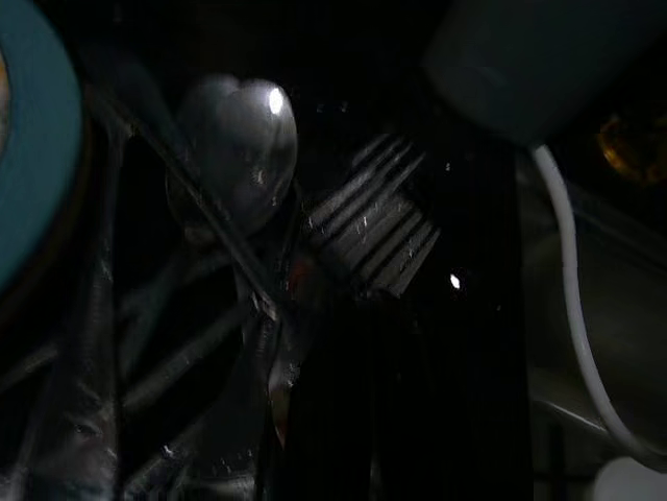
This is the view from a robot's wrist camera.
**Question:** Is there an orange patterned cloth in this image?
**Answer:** no

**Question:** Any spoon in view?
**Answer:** yes

